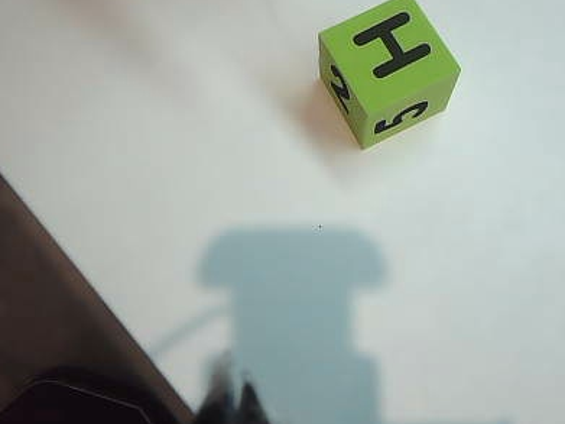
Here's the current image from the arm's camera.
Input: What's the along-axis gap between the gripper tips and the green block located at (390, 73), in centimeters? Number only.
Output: 22
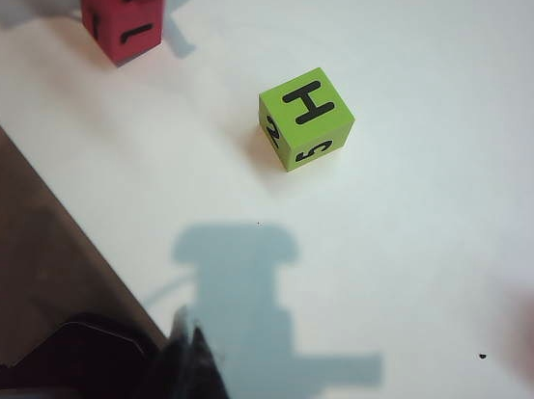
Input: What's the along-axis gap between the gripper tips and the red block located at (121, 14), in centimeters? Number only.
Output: 30
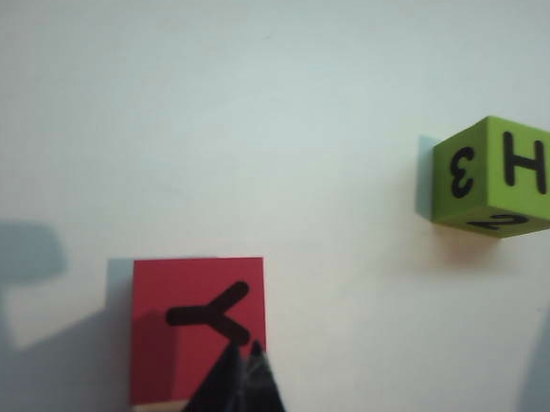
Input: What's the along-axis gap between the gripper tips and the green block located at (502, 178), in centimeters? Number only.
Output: 13
